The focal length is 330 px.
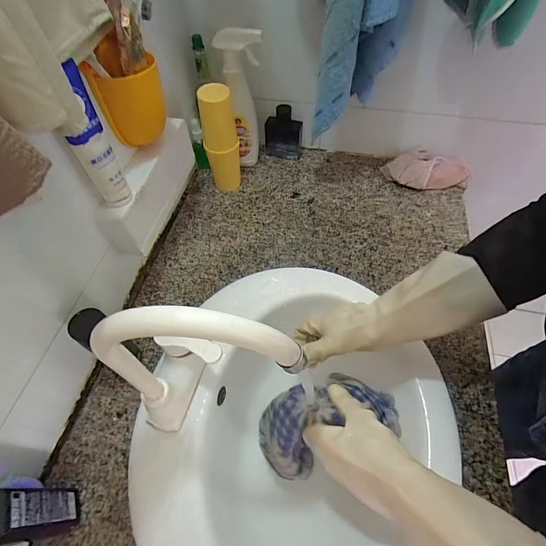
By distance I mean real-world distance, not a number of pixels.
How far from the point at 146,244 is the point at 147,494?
13.64 inches

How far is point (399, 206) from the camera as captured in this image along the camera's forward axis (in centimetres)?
69.8

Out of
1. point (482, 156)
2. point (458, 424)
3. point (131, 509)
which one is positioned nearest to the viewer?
point (131, 509)

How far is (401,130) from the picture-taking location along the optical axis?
0.75 meters

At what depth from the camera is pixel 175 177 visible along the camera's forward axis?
1.949 ft

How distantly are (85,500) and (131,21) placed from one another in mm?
627

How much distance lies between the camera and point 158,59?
2.235ft

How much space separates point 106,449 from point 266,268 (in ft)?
1.22

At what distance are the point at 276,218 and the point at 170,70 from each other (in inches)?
15.32

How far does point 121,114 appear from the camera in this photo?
46.5 centimetres

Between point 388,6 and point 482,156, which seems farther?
point 482,156

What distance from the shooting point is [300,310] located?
0.56 meters

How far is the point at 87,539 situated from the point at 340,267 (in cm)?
53.4

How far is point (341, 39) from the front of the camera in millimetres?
490

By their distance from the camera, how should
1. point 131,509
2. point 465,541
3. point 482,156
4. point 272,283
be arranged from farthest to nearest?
point 482,156 > point 272,283 > point 131,509 > point 465,541

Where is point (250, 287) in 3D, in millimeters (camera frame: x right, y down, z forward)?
(-41, 26, 579)

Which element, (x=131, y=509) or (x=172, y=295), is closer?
(x=131, y=509)

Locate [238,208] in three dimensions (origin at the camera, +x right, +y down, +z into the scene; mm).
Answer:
(-74, -140, 704)

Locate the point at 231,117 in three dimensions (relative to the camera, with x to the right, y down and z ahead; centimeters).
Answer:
(-7.5, -28.1, 58.9)

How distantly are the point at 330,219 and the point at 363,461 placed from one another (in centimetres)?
46.3

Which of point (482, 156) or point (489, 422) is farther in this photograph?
point (482, 156)

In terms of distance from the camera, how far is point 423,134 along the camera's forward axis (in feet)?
2.51

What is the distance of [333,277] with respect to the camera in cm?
59.5
